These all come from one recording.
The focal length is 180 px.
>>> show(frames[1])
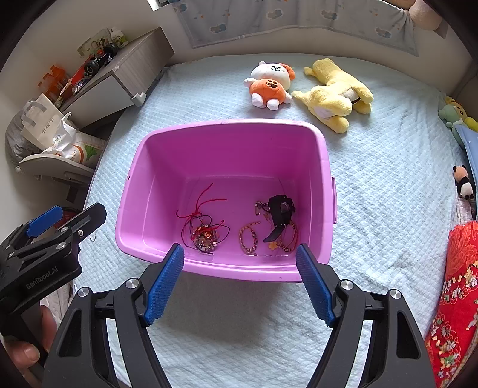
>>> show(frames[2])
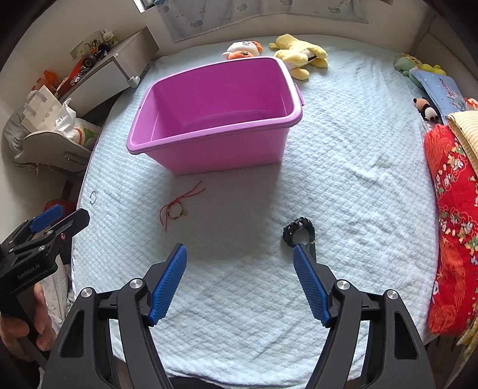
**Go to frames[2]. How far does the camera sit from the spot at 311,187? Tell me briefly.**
The spot at 311,187 sits 421 millimetres from the camera.

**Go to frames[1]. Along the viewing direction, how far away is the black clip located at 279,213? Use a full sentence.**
The distance between the camera and the black clip located at 279,213 comes out to 386 millimetres.

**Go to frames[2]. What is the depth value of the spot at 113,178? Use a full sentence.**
Looking through the camera, the spot at 113,178 is about 548 millimetres away.

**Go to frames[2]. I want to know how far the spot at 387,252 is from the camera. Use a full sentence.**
Seen from the camera, the spot at 387,252 lies at a depth of 338 millimetres.

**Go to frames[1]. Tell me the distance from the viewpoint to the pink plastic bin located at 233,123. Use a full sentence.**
Measured from the camera, the pink plastic bin located at 233,123 is 303 millimetres away.

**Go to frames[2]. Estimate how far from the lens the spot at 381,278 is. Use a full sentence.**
The distance from the camera to the spot at 381,278 is 321 millimetres.

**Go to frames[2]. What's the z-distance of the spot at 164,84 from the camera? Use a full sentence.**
Measured from the camera, the spot at 164,84 is 397 millimetres away.

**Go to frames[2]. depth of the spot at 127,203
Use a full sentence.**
The range from the camera to the spot at 127,203 is 501 millimetres.

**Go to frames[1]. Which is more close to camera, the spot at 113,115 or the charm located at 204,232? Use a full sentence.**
Between the spot at 113,115 and the charm located at 204,232, the one more in the foreground is the charm located at 204,232.

